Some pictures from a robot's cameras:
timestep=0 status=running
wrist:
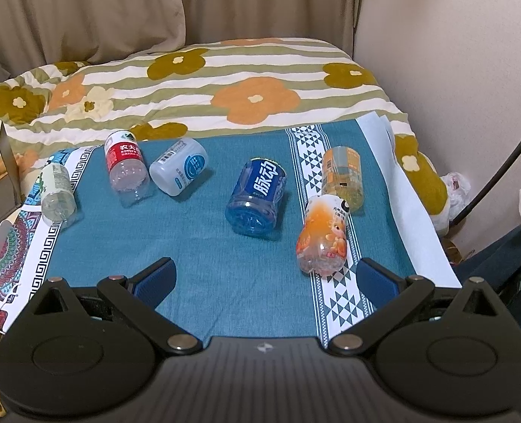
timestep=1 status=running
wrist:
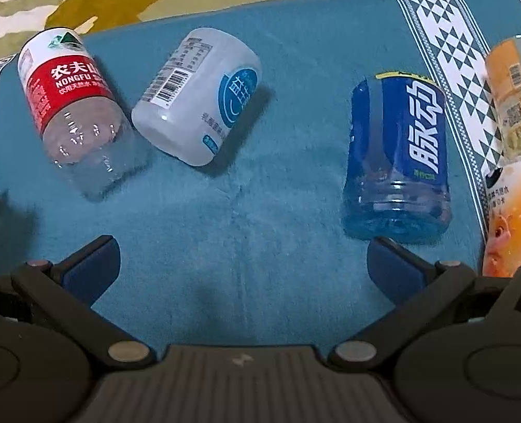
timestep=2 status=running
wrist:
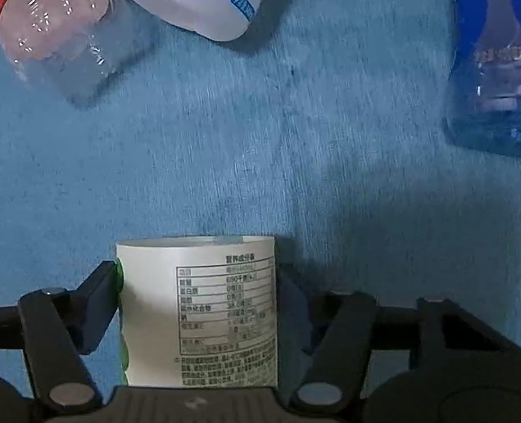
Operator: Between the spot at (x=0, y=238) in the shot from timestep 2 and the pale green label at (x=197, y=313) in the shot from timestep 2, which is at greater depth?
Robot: the spot at (x=0, y=238) in the shot from timestep 2
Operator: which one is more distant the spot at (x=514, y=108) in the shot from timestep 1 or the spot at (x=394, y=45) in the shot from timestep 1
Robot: the spot at (x=394, y=45) in the shot from timestep 1
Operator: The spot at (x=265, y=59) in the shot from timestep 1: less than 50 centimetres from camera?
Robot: yes
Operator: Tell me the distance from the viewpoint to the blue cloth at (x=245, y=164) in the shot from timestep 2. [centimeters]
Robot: roughly 18.7 centimetres
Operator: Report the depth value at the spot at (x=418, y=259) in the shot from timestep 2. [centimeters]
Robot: roughly 17.4 centimetres
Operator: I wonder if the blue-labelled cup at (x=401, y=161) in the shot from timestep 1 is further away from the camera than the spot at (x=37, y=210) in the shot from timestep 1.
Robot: no
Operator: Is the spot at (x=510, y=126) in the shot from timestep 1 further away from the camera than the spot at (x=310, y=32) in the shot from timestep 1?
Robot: no
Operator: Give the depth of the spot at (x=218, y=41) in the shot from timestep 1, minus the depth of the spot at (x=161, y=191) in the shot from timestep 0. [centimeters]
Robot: -20.2 centimetres
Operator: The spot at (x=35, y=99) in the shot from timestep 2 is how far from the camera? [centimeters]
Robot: roughly 20.7 centimetres
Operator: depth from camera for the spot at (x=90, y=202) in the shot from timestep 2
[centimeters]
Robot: roughly 20.1 centimetres
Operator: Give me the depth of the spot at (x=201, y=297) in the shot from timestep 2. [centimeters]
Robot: roughly 11.6 centimetres
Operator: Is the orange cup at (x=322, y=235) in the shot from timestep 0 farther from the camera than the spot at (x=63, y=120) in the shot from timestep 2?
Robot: yes
